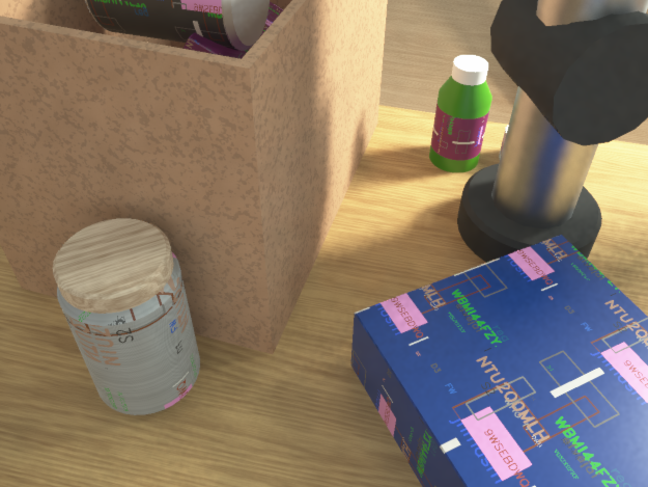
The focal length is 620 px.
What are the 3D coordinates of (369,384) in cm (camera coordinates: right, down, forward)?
(3.0, 9.1, 40.4)

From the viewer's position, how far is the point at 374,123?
0.623 m

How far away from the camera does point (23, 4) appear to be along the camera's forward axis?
40.4cm

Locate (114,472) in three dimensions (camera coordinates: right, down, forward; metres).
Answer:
(-0.123, 0.135, 0.378)

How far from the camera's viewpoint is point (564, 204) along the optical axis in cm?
46.3

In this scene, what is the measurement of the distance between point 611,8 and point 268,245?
24.5 centimetres

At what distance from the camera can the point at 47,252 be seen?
0.436 m

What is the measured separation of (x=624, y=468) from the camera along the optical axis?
1.039 feet

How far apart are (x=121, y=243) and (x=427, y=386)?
188 millimetres

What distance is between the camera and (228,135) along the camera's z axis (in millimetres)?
313

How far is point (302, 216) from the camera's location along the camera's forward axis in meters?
0.430

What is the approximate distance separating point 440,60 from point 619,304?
2.155m

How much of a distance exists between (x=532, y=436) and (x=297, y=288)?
0.651ft

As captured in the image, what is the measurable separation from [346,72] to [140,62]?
198 mm

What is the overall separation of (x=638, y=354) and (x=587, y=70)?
0.567 ft

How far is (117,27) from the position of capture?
1.445 feet

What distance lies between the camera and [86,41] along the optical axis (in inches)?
11.82

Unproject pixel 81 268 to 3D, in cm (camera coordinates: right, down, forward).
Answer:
(-12.8, 1.3, 33.6)
